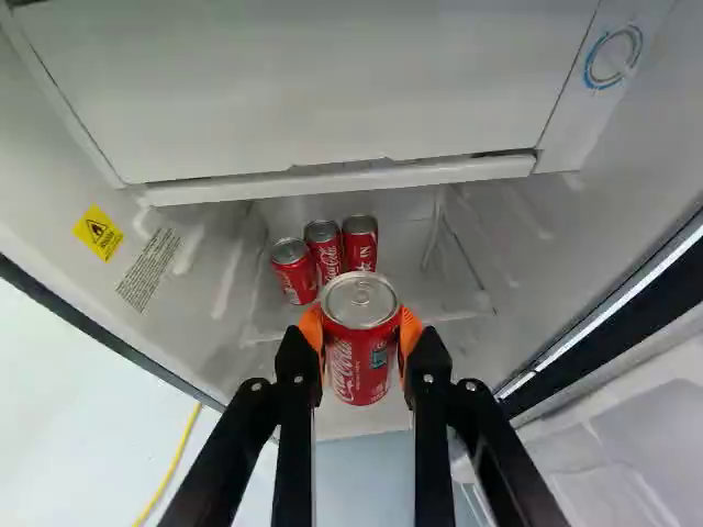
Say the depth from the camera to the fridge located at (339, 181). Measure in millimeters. 225 millimeters
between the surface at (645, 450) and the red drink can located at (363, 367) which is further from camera the surface at (645, 450)
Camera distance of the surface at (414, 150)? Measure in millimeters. 206 millimeters
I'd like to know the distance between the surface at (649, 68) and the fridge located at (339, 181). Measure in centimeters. 23 centimeters
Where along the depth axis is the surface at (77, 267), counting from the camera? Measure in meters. 0.17 meters
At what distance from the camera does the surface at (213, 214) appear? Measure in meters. 0.34 meters
